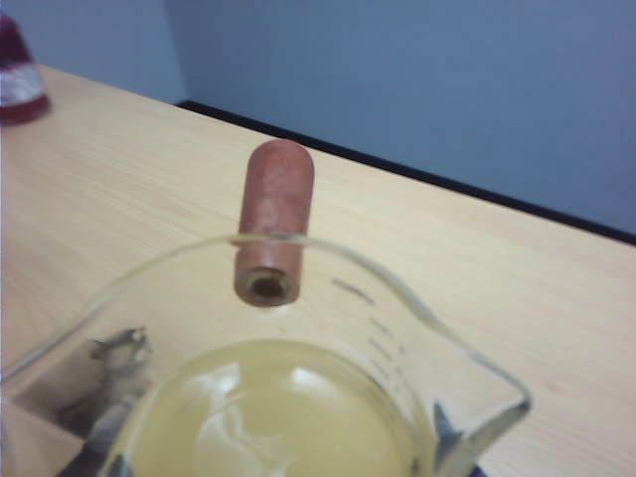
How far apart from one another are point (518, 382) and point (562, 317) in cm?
8.2

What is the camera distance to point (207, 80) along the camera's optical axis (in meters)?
1.987

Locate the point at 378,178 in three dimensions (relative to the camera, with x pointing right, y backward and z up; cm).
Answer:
(6.4, -53.4, 6.9)

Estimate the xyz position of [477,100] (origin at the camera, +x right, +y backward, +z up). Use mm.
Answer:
(478, -1410, 423)

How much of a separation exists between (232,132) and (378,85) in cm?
103.4

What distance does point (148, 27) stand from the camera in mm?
1890

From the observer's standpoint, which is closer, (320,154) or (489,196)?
(320,154)

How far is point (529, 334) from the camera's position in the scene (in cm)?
34.8

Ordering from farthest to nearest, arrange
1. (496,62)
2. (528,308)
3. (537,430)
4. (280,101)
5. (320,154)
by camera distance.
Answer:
(280,101) → (496,62) → (320,154) → (528,308) → (537,430)

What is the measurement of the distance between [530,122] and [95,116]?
47.13 inches

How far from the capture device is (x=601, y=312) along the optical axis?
0.361m

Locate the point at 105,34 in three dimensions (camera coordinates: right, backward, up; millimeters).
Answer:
(-848, -1767, 790)

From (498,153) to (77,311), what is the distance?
1.388 m

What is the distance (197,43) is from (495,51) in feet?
3.967

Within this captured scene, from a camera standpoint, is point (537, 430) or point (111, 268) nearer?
point (537, 430)

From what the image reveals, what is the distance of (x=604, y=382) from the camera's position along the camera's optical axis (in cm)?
31.4

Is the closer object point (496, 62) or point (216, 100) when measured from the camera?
point (496, 62)

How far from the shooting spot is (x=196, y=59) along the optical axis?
76.76 inches

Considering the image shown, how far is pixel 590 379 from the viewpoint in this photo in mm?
316

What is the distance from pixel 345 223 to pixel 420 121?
1.192 meters

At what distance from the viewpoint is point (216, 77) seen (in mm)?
1947

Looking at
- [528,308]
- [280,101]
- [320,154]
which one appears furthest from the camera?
[280,101]

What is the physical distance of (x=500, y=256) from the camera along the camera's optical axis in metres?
0.417
